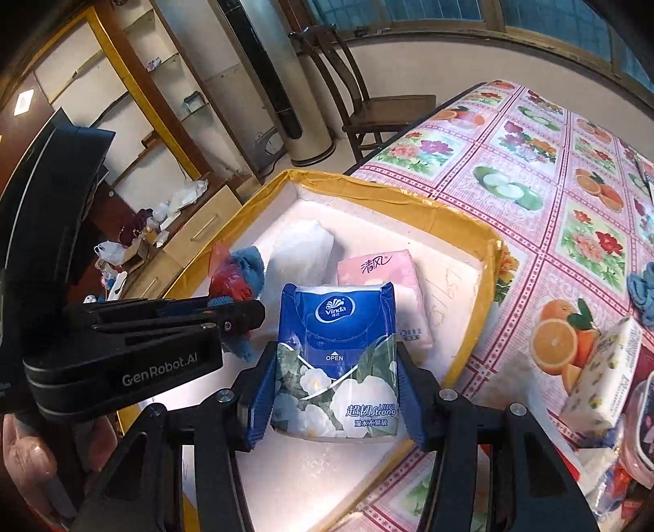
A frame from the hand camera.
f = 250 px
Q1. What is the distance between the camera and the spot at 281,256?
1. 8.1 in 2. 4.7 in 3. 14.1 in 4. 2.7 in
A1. 1

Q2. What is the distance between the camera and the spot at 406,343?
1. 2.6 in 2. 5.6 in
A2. 2

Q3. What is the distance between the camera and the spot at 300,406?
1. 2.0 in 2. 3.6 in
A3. 2

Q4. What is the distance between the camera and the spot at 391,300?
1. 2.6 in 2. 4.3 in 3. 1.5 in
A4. 2

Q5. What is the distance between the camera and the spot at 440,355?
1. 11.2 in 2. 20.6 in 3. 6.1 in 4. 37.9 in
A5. 3

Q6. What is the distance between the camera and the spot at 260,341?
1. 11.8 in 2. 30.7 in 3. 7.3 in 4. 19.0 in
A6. 3

